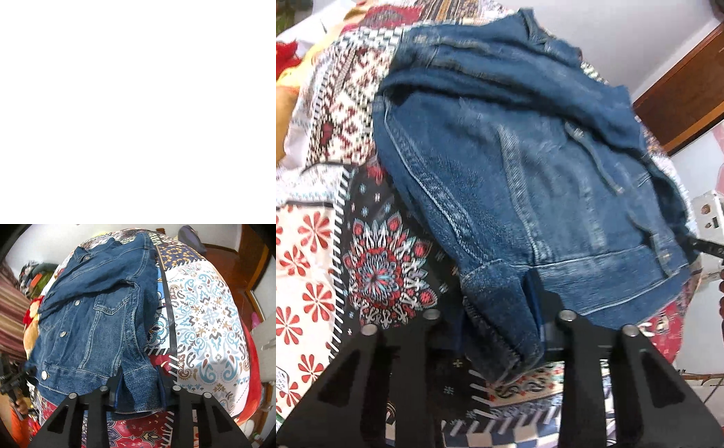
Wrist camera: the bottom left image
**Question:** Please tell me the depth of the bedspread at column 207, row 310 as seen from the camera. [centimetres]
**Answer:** Around 11.5 centimetres.

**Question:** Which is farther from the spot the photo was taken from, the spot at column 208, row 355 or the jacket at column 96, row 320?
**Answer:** The jacket at column 96, row 320 is more distant.

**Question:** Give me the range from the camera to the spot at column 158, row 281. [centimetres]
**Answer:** Estimated at 17.7 centimetres.

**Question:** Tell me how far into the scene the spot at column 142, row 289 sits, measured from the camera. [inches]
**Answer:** That's 6.0 inches.

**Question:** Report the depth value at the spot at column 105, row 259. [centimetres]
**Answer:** The camera is 22.6 centimetres from the spot at column 105, row 259.

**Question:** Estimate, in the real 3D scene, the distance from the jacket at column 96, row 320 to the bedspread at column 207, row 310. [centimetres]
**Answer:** Best guess: 18.9 centimetres.

